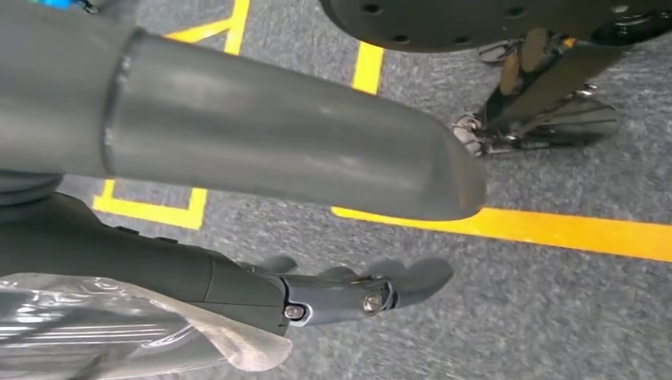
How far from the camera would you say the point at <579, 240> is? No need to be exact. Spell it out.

fifty-seven centimetres

